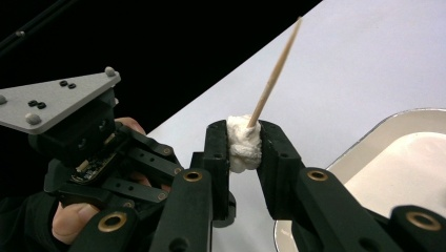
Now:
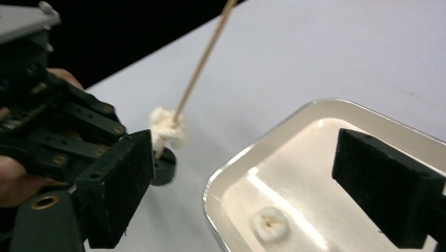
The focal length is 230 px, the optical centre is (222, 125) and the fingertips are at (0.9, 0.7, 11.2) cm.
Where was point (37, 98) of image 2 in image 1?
[108, 148]
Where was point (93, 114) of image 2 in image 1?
[154, 158]
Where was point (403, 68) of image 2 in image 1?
out of view
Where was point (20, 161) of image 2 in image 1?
[97, 206]
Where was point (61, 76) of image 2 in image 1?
[127, 123]
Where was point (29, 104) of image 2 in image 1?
[103, 154]
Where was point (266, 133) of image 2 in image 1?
[339, 158]
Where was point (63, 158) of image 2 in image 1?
[130, 204]
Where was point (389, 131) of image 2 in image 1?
out of view
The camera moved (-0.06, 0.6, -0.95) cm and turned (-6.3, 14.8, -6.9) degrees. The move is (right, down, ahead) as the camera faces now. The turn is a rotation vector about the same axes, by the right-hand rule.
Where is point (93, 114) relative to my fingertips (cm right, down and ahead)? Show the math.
In image 1: (154, 158)
Lens distortion: small, but the point shifts too little to triangulate reliably
Depth ≈ 16.0 cm
Right of the camera = (x − centre x) × depth / focal length = (93 − 222) × 16.0 / 230 = -9.0 cm
Down from the camera = (y − centre y) × depth / focal length = (114 − 125) × 16.0 / 230 = -0.8 cm
From the fingertips = (right, down, depth) − fingertips = (-9.0, -0.8, 16.0) − (0.9, 0.7, 11.2) = (-9.9, -1.5, 4.8) cm
Between the fingers? no
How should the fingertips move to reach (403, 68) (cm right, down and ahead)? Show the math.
In image 1: out of view, so can't triangulate
Depth ≈ 22.5 cm
Right of the camera ≈ 18.0 cm
Down from the camera ≈ -5.7 cm
From the fingertips = (right, down, depth) − fingertips = (18.0, -5.7, 22.5) − (0.9, 0.7, 11.2) = (17.1, -6.4, 11.3) cm
Between the fingers? no
